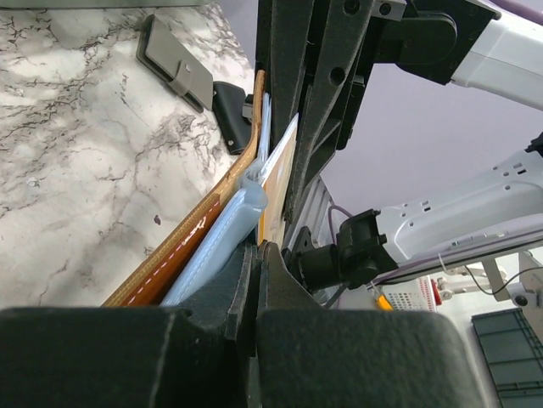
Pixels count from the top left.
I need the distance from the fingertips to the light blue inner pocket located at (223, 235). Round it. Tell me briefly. I estimate 5 centimetres.
